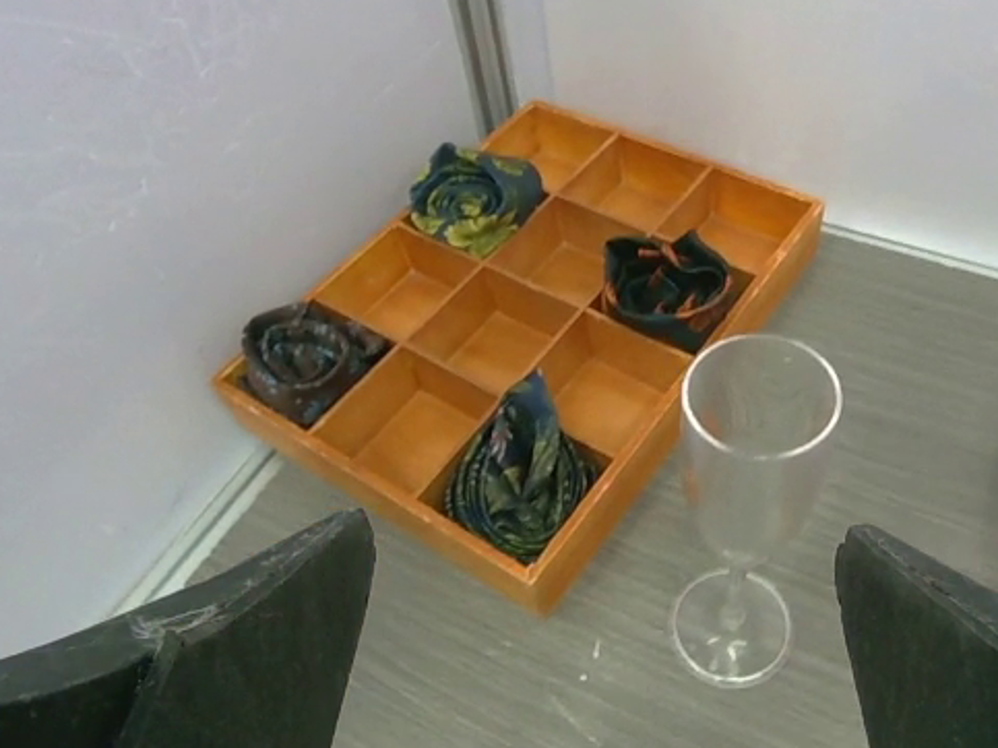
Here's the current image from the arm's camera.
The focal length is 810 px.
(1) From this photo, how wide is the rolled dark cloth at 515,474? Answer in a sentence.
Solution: To grasp the rolled dark cloth at 515,474, the gripper must open about 69mm.
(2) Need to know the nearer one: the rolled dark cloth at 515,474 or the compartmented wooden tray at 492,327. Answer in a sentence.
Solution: Of the rolled dark cloth at 515,474 and the compartmented wooden tray at 492,327, the camera is closer to the rolled dark cloth.
